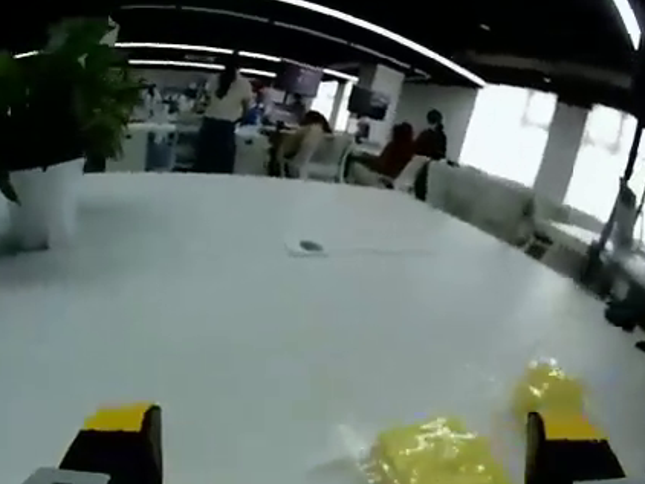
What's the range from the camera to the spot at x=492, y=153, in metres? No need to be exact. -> Around 4.80 metres.
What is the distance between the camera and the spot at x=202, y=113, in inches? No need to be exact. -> Around 99 inches.
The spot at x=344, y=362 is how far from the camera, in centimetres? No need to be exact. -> Depth: 30 centimetres.
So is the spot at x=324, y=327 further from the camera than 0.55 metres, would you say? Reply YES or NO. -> NO
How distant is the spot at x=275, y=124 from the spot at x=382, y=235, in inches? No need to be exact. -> Roughly 111 inches.
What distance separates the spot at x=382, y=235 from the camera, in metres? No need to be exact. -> The spot at x=382, y=235 sits about 0.70 metres away.
